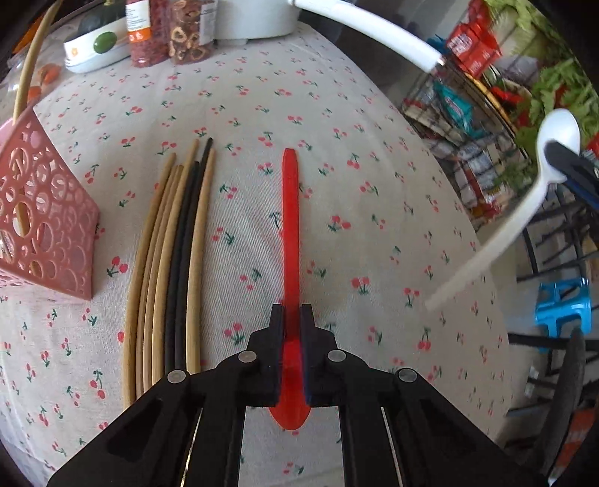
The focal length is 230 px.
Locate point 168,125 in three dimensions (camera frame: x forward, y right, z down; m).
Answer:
(0.152, -0.105, -0.107)

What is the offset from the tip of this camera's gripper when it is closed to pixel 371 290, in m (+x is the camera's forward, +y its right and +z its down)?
(0.015, 0.053, -0.010)

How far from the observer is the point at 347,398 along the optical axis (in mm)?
55

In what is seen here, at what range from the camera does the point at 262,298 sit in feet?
0.423

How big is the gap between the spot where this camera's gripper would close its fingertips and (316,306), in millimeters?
15

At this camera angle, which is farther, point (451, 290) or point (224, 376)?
point (451, 290)

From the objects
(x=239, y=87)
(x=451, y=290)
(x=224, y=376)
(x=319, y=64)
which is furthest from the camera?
(x=319, y=64)

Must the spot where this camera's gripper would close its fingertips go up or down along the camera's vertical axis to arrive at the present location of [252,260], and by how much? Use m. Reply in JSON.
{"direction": "up", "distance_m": 0.030}

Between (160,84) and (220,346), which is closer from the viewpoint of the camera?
(220,346)

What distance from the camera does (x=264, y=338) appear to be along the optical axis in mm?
89

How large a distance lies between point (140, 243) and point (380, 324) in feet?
0.530

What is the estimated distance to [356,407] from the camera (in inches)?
2.02

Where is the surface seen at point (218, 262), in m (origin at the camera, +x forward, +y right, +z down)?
(0.129, -0.044, 0.005)

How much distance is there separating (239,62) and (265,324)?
28.4cm

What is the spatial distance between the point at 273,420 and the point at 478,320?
19.5 cm

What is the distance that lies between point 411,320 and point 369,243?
64 millimetres

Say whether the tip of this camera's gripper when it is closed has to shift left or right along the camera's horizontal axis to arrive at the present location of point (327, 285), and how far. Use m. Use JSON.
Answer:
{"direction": "right", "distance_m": 0.022}

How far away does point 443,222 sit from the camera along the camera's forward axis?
0.184 m

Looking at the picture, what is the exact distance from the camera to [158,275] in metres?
0.114

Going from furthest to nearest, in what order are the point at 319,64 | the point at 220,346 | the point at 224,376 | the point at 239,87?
the point at 319,64 > the point at 239,87 > the point at 220,346 > the point at 224,376

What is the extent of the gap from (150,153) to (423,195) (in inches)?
9.46

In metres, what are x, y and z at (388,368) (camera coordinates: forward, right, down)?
(0.129, 0.064, 0.077)

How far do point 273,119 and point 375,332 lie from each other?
0.616ft

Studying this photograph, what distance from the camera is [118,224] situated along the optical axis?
120mm

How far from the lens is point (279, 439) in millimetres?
102

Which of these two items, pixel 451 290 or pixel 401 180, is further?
pixel 401 180

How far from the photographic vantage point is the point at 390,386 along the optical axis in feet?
0.196
